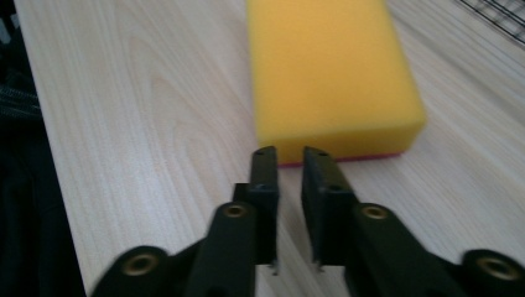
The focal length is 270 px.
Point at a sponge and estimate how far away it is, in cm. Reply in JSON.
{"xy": [331, 69], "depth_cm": 12.2}
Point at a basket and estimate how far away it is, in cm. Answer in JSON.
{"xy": [495, 16], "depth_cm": 15.6}
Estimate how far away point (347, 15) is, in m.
0.133
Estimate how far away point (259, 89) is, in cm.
12.4
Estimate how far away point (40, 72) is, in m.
0.181
